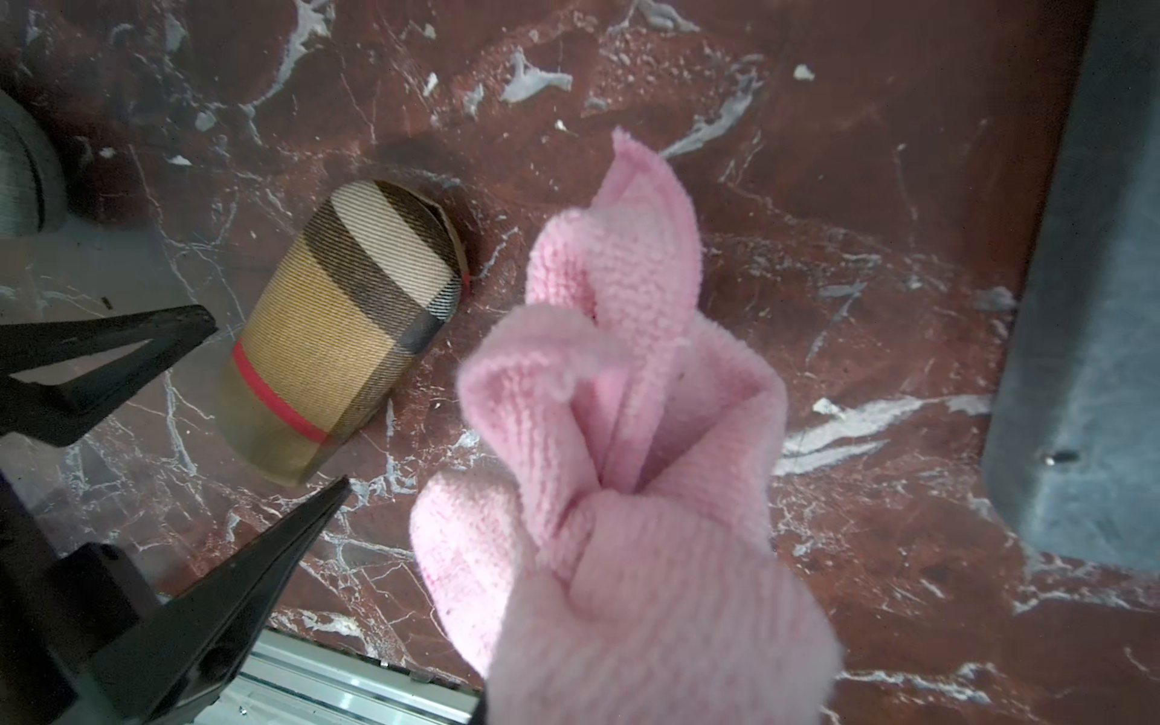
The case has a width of 6 cm.
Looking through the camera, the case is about 15 cm away.
